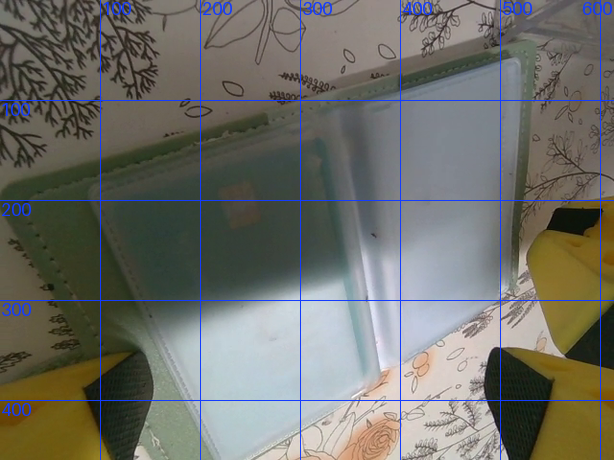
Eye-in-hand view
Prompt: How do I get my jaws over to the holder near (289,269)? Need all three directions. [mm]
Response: left 8 mm; up 15 mm; forward 22 mm

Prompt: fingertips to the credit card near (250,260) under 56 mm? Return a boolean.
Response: true

